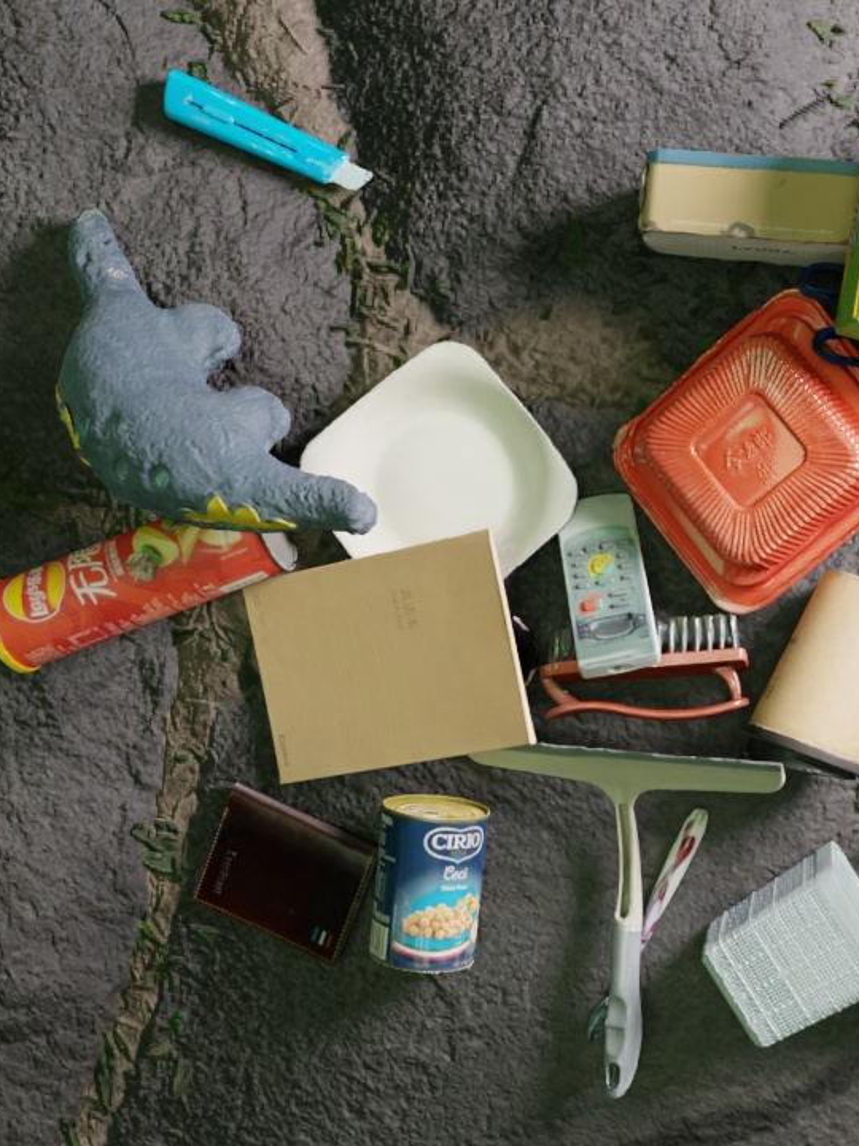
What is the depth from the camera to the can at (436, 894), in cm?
102.8
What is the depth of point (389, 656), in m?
1.020
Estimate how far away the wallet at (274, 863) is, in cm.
106.9
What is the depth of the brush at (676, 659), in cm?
101.4
